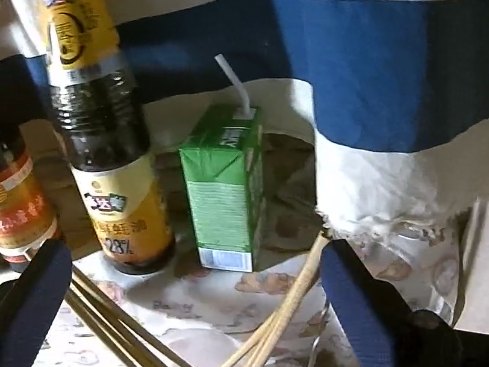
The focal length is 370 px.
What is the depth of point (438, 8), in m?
0.116
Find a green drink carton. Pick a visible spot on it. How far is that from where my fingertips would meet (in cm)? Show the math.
Where the fingertips would meet: pixel (199, 244), depth ≈ 12.9 cm
Green drink carton: pixel (221, 157), depth ≈ 22.0 cm
Ahead = object depth − fingertip depth = 22.0 − 12.9 = 9.1 cm
Right of the fingertips ≈ 1.3 cm
Down from the fingertips ≈ -2.8 cm
Total distance = √(ahead² + right² + down²) = √(9.1² + 1.3² + (-2.8)²) = 9.6 cm
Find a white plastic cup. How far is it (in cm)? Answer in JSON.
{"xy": [204, 348], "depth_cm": 27.8}
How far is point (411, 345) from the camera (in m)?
0.062
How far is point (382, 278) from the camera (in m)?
0.268
